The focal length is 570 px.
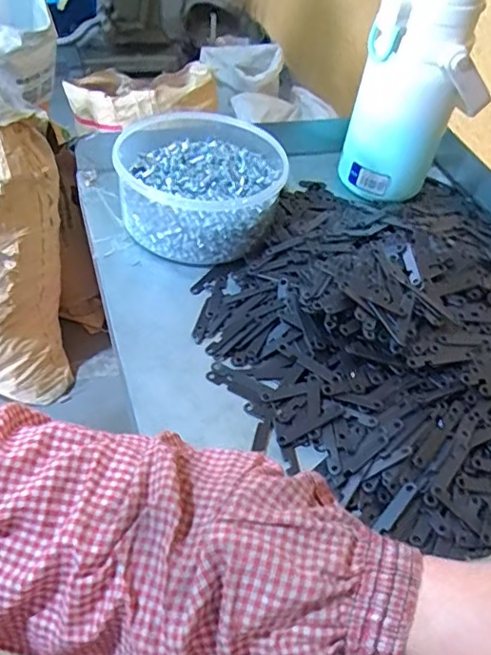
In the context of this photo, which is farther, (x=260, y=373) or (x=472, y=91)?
(x=472, y=91)

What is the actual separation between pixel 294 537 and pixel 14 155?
108.8 centimetres

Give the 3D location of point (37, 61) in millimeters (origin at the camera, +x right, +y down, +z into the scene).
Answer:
(-513, -655, 1407)

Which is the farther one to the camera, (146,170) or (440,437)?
(146,170)

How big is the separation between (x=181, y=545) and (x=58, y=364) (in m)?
1.23

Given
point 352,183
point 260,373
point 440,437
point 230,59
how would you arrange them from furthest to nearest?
point 230,59 > point 352,183 > point 260,373 > point 440,437

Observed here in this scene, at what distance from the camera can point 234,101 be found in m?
2.17

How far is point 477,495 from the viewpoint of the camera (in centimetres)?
35.4

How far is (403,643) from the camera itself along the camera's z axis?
0.23 meters

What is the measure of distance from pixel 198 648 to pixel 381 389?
221mm

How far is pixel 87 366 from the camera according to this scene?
4.800 ft

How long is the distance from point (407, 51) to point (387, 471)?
0.36m

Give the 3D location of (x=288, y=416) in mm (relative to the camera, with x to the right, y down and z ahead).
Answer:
(30, 62, 389)

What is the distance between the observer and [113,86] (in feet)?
4.69

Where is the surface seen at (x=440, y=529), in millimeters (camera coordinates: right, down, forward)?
(114, 120, 333)

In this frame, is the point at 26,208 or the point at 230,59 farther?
the point at 230,59

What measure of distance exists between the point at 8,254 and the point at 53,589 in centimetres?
102.3

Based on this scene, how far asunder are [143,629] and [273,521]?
7.4cm

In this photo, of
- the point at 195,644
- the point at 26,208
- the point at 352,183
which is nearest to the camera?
the point at 195,644

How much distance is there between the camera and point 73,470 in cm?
26.4

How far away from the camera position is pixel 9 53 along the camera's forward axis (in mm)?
1399

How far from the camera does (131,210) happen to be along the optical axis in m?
0.50

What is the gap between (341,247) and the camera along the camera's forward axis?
1.596 feet
